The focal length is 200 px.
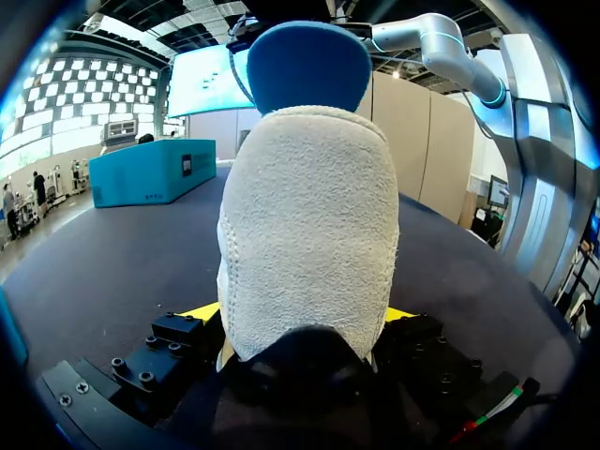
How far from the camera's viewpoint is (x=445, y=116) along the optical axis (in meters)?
1.68

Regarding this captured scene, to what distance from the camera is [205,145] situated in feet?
1.78

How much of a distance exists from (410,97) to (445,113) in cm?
56.4

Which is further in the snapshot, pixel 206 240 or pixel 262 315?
pixel 206 240

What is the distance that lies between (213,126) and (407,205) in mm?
2523

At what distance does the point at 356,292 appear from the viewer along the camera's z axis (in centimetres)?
6.0

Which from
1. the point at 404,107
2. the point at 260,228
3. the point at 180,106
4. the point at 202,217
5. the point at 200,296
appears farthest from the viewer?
the point at 404,107

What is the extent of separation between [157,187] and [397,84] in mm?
2489

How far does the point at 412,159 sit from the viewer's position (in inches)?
78.65

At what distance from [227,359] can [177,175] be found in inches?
17.53

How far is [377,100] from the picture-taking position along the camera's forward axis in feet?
5.70

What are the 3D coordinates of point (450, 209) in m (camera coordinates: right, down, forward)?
(2.167, -0.287, 2.209)

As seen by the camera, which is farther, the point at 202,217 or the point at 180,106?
the point at 180,106

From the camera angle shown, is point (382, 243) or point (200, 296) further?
point (200, 296)

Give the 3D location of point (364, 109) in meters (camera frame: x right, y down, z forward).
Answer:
(0.724, -1.324, 1.804)

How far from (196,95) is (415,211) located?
5.573ft

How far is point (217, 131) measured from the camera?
216.8 cm

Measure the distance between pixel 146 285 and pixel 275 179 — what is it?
172 millimetres

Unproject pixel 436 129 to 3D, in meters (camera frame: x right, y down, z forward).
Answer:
(1.704, -1.233, 1.777)

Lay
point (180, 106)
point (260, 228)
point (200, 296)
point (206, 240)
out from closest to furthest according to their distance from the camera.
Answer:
point (260, 228), point (200, 296), point (206, 240), point (180, 106)

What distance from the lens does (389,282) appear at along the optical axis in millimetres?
64

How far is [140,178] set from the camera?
12.86 inches

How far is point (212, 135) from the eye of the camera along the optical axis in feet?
7.17
